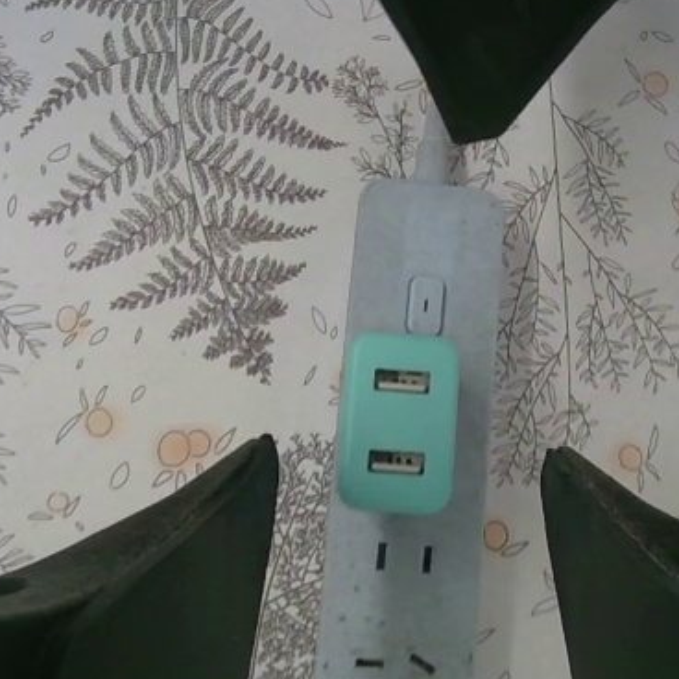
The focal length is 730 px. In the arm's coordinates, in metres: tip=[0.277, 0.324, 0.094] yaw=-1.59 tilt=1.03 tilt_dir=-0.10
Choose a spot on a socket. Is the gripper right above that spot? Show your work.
Socket: at (399, 615)
Spot straight below the gripper: (403, 462)
Offset right in the picture ≈ 0.005 m
Offset up in the picture ≈ -0.041 m
Picture right, in the arm's axes = (cos(yaw), sin(yaw)) = (cos(-1.59), sin(-1.59)) = (-0.019, -1.000)
Picture up, in the arm's axes = (-sin(yaw), cos(yaw)) = (1.000, -0.019)
Move = offset right × picture right + offset up × picture up = 0.005 × (-0.019, -1.000) + (-0.041) × (1.000, -0.019) = (-0.041, -0.004) m
Goal = tip + move = (0.277, 0.324) + (-0.041, -0.004) = (0.236, 0.320) m
Length of the move = √((-0.041)² + (-0.004)²) = 0.041 m
Lined up (within 0.02 m)? 0.041 ≥ 0.02, so no
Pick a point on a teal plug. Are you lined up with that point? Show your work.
Teal plug: at (399, 393)
Spot straight below the gripper: (403, 462)
Offset right in the picture ≈ 0.000 m
Offset up in the picture ≈ 0.015 m
Picture right, in the arm's axes = (cos(yaw), sin(yaw)) = (cos(-1.59), sin(-1.59)) = (-0.019, -1.000)
Picture up, in the arm's axes = (-sin(yaw), cos(yaw)) = (1.000, -0.019)
Move = offset right × picture right + offset up × picture up = 0.000 × (-0.019, -1.000) + 0.015 × (1.000, -0.019) = (0.015, 0.000) m
Goal = tip + move = (0.277, 0.324) + (0.015, 0.000) = (0.292, 0.324) m
Length of the move = √(0.015² + 0.000²) = 0.015 m
Lined up (within 0.02 m)? 0.015 < 0.02, so yes
